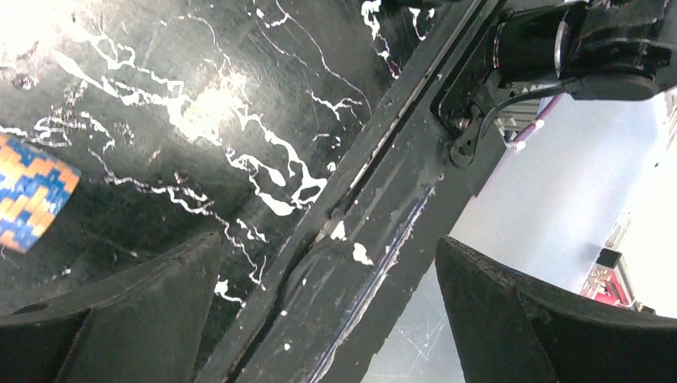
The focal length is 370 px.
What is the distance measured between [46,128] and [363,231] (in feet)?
0.690

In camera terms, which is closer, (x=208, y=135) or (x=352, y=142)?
(x=208, y=135)

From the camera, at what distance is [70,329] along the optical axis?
2.50 inches

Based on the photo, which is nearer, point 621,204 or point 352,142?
point 352,142

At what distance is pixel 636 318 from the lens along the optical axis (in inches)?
2.64

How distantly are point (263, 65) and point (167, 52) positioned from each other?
53 mm

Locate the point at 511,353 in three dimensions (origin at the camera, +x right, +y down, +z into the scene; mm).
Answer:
(42, 39, 87)

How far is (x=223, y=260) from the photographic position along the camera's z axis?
226 mm

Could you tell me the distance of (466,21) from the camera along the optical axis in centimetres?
30.7

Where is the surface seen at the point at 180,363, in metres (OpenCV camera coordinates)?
(-0.049, 0.053, 0.110)

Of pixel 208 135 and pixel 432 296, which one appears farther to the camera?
pixel 432 296

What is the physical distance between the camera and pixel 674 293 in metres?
0.817

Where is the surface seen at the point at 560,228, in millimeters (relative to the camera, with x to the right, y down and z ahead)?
(303, 51, 498)

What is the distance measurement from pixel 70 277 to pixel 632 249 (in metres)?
0.850

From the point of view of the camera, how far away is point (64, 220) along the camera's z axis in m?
0.173

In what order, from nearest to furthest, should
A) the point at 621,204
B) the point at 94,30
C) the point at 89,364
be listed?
1. the point at 89,364
2. the point at 94,30
3. the point at 621,204

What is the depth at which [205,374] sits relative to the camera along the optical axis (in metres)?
0.239

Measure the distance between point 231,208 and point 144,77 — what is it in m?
0.086

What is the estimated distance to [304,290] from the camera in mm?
272

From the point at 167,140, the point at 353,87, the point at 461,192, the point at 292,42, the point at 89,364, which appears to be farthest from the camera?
the point at 461,192

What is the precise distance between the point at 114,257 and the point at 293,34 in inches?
6.41

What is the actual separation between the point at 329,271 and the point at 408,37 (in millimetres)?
187

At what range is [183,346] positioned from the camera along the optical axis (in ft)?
0.367
